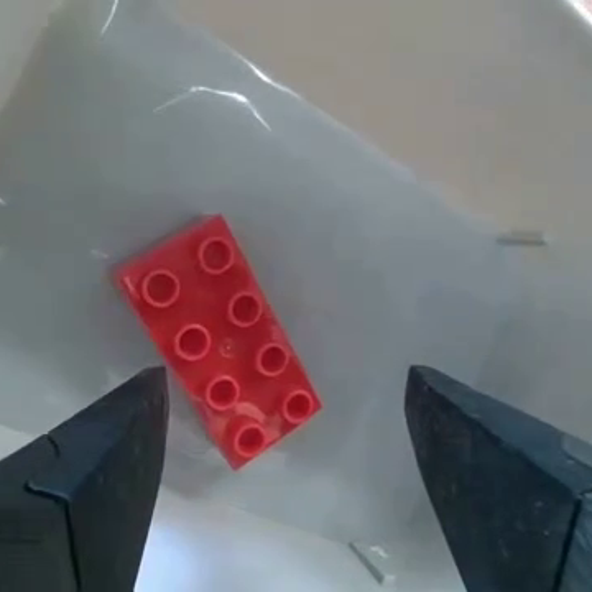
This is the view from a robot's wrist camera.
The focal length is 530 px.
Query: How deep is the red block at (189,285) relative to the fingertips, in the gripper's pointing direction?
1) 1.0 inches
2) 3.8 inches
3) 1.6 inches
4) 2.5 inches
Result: 3
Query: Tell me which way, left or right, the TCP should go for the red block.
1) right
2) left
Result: 2
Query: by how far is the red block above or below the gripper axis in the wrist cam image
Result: 0.3 inches up
